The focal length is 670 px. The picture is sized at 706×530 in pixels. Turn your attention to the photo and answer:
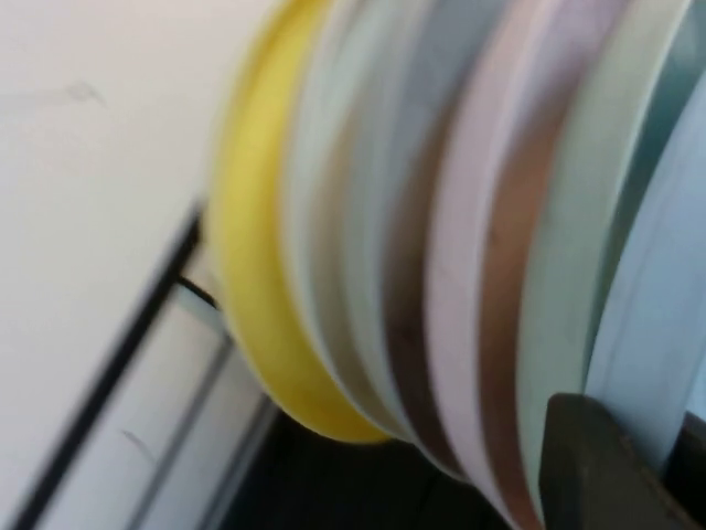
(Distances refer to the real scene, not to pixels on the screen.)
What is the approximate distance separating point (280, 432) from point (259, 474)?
26 millimetres

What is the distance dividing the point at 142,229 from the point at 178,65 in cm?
7.8

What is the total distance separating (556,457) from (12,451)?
26.3cm

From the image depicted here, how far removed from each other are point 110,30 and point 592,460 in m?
0.271

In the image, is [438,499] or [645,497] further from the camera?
[438,499]

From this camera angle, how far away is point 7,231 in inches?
10.69

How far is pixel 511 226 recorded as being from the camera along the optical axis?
0.433 ft

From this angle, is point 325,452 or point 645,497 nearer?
point 645,497

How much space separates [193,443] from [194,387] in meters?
0.033

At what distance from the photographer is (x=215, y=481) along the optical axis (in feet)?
1.271

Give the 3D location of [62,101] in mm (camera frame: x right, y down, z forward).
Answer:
(-121, -70, 278)

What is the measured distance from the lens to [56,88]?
27.6 cm

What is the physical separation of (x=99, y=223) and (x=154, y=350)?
73 millimetres

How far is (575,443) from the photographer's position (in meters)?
0.097

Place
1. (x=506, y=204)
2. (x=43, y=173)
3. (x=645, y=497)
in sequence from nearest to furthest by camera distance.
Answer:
(x=645, y=497) < (x=506, y=204) < (x=43, y=173)

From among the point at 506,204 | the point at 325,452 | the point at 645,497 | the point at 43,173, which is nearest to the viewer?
the point at 645,497

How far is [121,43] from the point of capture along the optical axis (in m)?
0.292

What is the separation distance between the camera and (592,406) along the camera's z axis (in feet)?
0.343

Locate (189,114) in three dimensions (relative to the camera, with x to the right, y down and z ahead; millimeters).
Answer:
(-80, -76, 324)

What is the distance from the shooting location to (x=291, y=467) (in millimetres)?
390

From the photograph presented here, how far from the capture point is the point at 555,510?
10.6cm

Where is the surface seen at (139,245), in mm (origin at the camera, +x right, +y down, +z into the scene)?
(-102, -12, 317)

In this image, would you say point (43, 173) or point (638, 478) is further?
point (43, 173)
